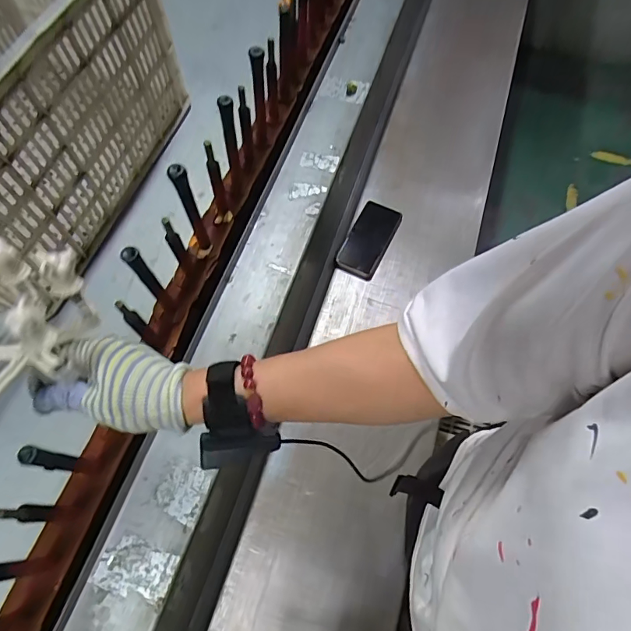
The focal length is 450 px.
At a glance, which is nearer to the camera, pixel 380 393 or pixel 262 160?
pixel 380 393

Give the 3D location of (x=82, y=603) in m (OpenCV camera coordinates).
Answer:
(-0.243, 0.301, 0.475)

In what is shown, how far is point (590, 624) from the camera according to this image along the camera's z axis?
183mm

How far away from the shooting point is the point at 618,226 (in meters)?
0.212

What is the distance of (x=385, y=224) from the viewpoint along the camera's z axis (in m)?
0.871

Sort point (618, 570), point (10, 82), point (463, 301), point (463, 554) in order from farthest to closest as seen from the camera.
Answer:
point (10, 82) → point (463, 301) → point (463, 554) → point (618, 570)

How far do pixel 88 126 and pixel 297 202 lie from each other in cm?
29.4

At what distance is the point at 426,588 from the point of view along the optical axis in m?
0.408

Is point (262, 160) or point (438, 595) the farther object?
point (262, 160)

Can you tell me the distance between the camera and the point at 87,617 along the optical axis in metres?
0.470

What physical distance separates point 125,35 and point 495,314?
58.0 cm

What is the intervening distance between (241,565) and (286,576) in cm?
6.5

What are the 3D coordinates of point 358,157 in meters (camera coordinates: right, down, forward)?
(0.087, -0.316, 0.909)

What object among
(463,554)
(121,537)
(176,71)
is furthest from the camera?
(176,71)

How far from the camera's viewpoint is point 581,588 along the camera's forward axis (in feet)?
0.614

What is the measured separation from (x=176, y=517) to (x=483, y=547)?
1.221ft

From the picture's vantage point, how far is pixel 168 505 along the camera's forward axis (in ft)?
1.705

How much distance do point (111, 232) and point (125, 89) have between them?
211 millimetres

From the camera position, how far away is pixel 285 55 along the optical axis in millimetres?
704

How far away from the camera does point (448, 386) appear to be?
0.323m

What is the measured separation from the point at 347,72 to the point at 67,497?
0.766 meters

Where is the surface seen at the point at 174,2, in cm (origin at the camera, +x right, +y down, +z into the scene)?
(-32.1, -70.9, 102.9)

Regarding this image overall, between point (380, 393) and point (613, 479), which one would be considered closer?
point (613, 479)
